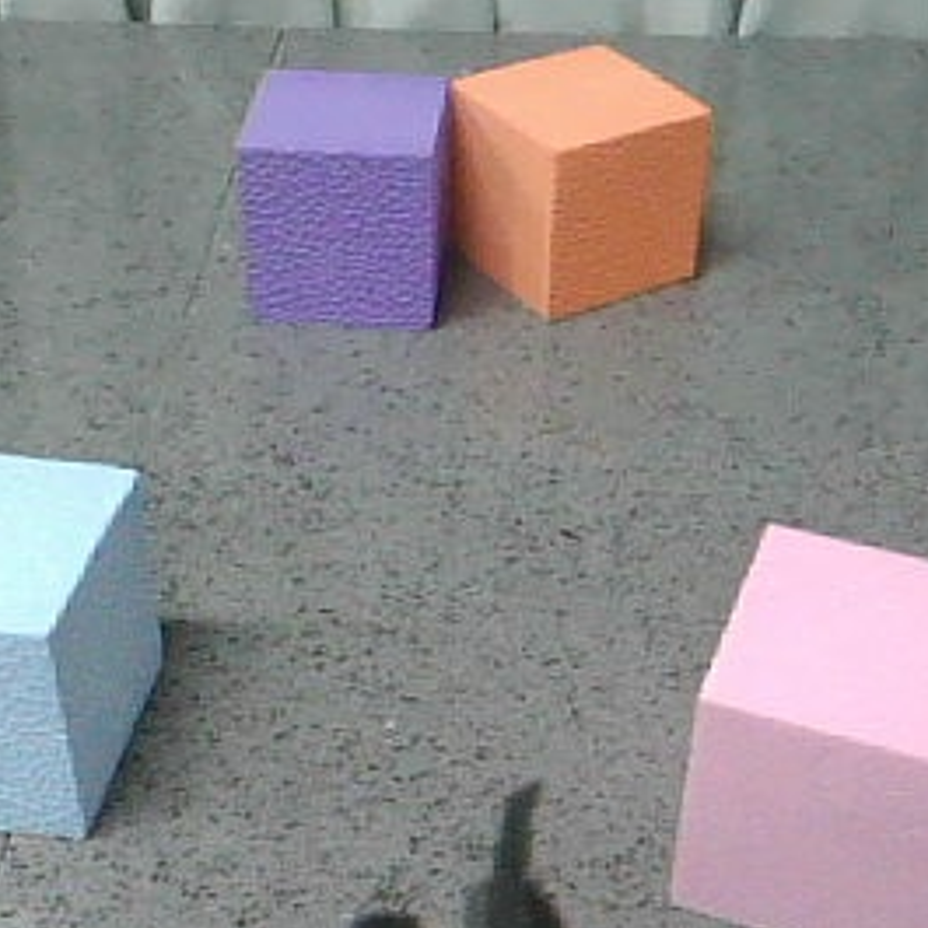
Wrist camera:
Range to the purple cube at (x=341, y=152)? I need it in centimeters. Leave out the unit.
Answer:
51.3
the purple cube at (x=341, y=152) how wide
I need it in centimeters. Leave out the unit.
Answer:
6.1
